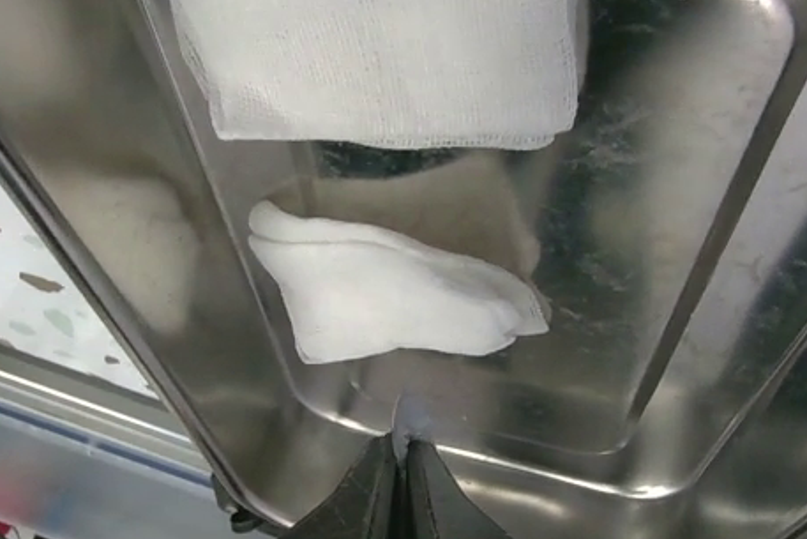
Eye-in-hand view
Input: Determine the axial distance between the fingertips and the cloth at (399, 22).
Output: Approximately 1.1 inches.
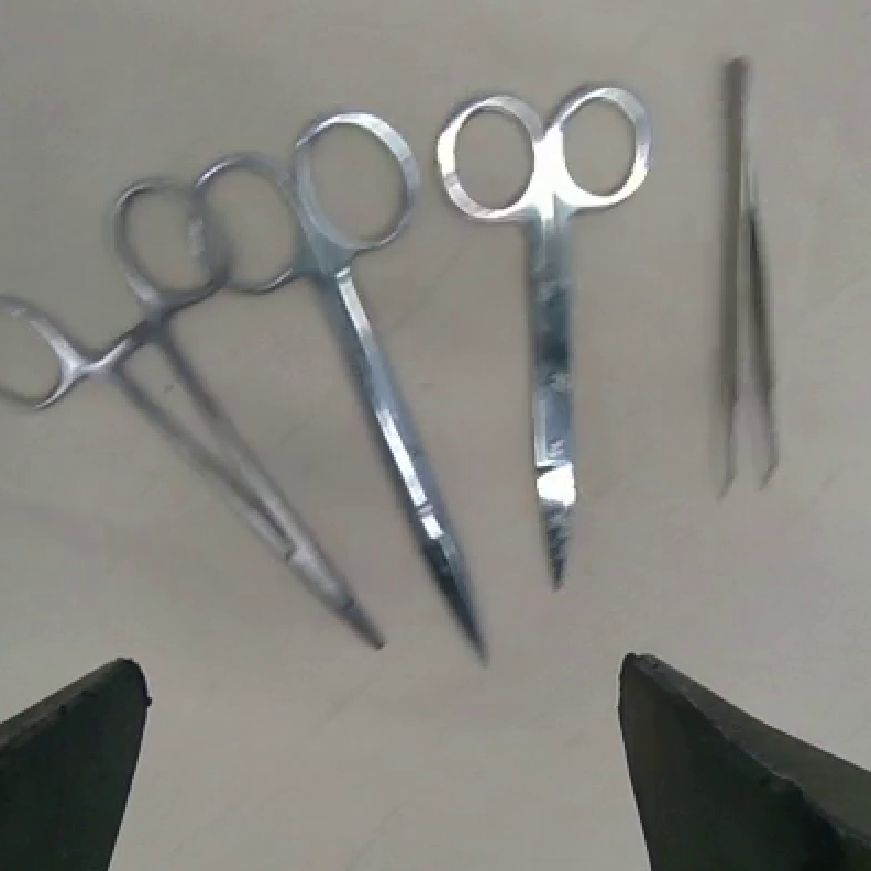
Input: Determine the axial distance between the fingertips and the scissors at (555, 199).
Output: Approximately 4.8 inches.
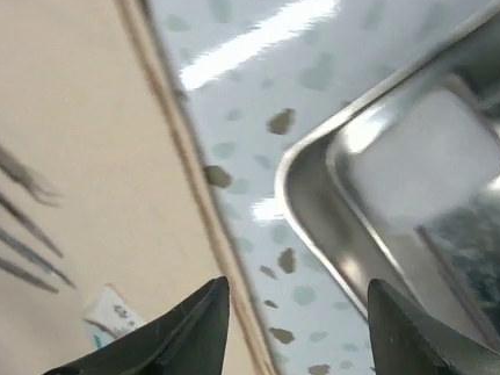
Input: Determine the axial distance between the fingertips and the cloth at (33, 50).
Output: Approximately 7.7 inches.
